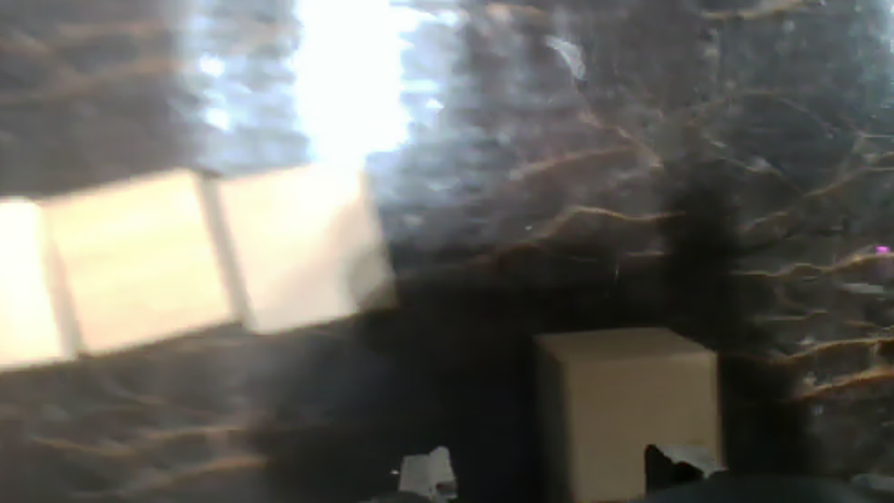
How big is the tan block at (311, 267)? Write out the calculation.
Physical size: about 4.8 cm
Opposite edges: (291, 169), (323, 321)
Size in pixels = sqrt((323 - 291)^2 + (321 - 169)^2) = 155 px
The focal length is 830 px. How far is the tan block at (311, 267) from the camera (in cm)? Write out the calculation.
Distance from the camera = focal length * physical size / size in pixels = 830 * 4.8 / 155 = 25.7 cm
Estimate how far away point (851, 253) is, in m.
0.32
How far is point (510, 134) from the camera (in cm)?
30.4
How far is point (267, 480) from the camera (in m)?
0.32
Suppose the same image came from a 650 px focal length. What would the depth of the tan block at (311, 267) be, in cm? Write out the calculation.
Distance from the camera = focal length * physical size / size in pixels = 650 * 4.8 / 155 = 20.1 cm
